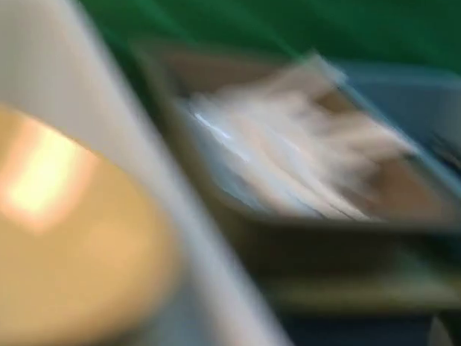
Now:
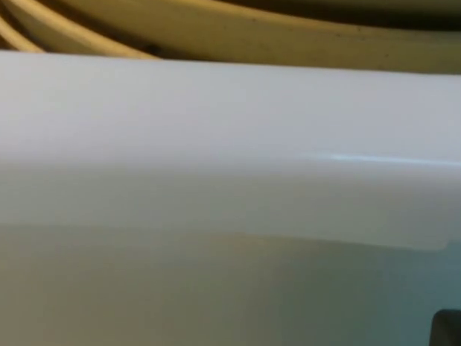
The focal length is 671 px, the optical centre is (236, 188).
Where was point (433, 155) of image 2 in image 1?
out of view
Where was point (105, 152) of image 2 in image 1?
out of view
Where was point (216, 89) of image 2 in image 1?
out of view
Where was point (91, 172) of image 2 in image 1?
out of view
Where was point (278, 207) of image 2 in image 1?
out of view
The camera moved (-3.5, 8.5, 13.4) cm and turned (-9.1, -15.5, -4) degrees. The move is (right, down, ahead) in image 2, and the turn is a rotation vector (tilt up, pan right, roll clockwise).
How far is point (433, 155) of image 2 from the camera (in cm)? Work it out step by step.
Same point in image 1: out of view, so can't triangulate
Depth ~ 13.8 cm
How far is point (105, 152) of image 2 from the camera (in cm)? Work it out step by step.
Same point in image 1: out of view, so can't triangulate
Depth ~ 12.9 cm
